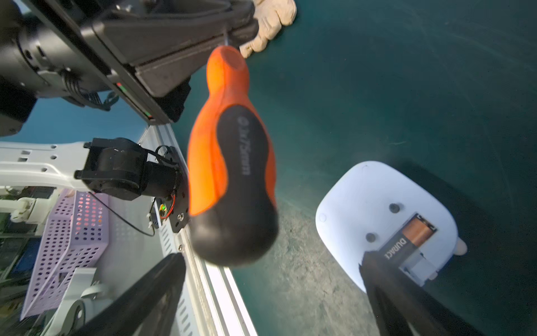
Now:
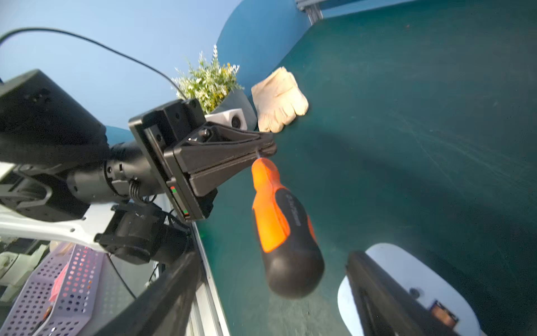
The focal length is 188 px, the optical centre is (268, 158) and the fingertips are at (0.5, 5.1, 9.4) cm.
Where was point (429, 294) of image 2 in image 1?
[410, 208]
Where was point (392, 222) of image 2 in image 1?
[382, 138]
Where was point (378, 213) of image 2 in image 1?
[368, 130]
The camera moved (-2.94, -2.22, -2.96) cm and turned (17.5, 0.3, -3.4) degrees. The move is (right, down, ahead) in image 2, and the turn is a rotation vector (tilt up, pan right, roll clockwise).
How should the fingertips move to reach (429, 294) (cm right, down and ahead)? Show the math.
Same point in image 1: (410, 208)
Lens distortion: small
Without the rotation = (410, 208) rotated by (-17.5, -0.3, 3.4) degrees = (424, 287)
Disparity in y = 287 - 294 = -7 px, too small to triangulate
Depth ~ 16.1 cm
Right of the camera ~ 13.7 cm
Down from the camera ~ 10.9 cm
Offset = (right, down, depth) - fingertips = (13.7, 10.9, 16.1) - (0.5, 5.1, 9.4) = (13.2, 5.8, 6.7) cm
Between the fingers? no
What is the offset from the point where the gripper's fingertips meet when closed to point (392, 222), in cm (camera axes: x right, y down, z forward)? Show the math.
Same point in image 1: (382, 138)
Lens distortion: small, but non-square pixels can throw off triangulation
Depth ~ 23.4 cm
Right of the camera ~ 15.4 cm
Down from the camera ~ 7.4 cm
Offset = (right, down, depth) - fingertips = (15.4, 7.4, 23.4) - (0.5, 5.1, 9.4) = (14.9, 2.3, 14.0) cm
Between the fingers? no
